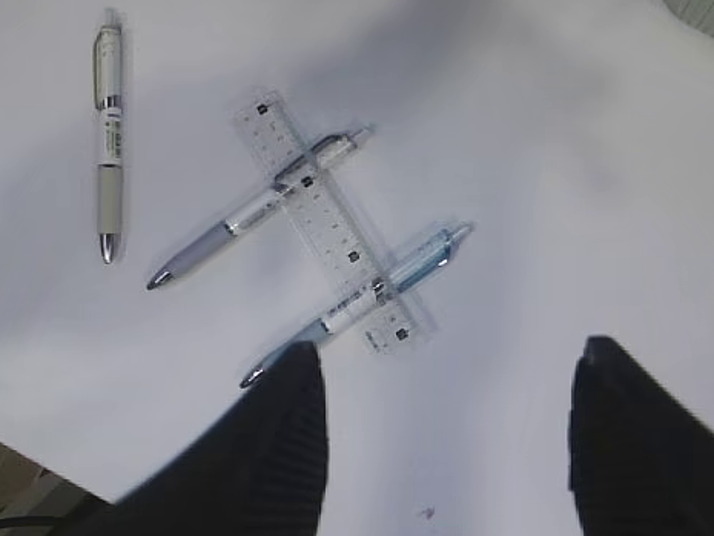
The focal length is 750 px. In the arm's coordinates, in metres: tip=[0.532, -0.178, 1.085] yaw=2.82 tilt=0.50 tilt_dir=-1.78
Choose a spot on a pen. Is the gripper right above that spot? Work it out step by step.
Pen: pixel (438, 251)
Where the gripper would land: (466, 285)
Gap right in the picture ≈ -0.015 m
Gap up in the picture ≈ 0.019 m
Picture right, in the arm's axes = (cos(yaw), sin(yaw)) = (cos(2.82), sin(2.82)) = (-0.949, 0.316)
Picture up, in the arm's axes = (-sin(yaw), cos(yaw)) = (-0.316, -0.949)
Move = gap right · picture right + gap up · picture up = -0.015 · (-0.949, 0.316) + 0.019 · (-0.316, -0.949) = (0.008, -0.023) m
Target = tip + move = (0.532, -0.178) + (0.008, -0.023) = (0.540, -0.201) m
Distance to move = √(0.008² + (-0.023)²) = 0.024 m
Lined up (within 0.02 m)? 0.024 ≥ 0.02, so no
